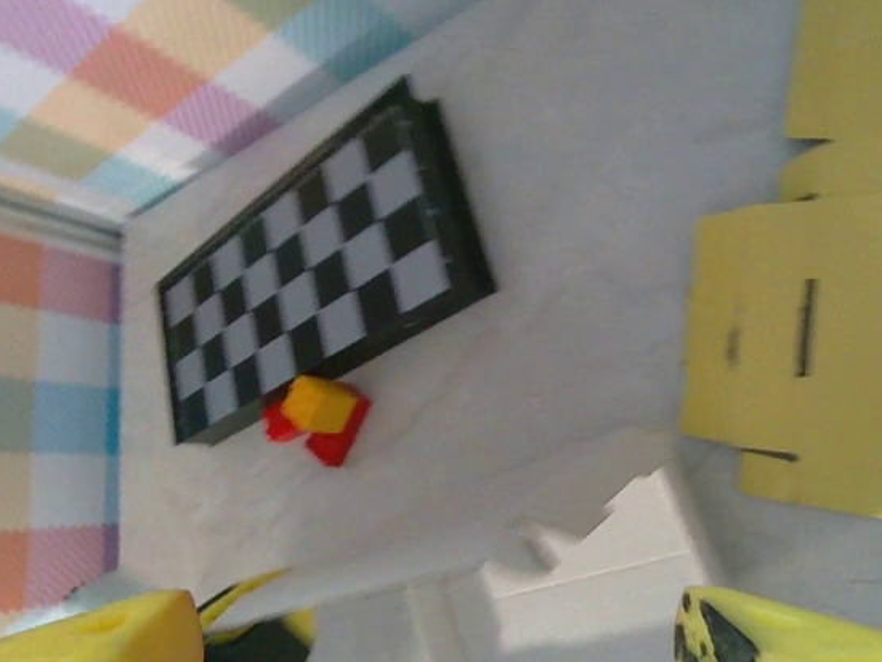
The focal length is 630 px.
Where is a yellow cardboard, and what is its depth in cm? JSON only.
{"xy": [837, 412], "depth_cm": 30.9}
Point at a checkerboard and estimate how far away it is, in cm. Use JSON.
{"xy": [356, 254], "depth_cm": 48.8}
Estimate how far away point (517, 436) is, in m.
0.43
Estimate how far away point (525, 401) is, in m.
0.43
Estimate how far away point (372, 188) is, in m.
0.49
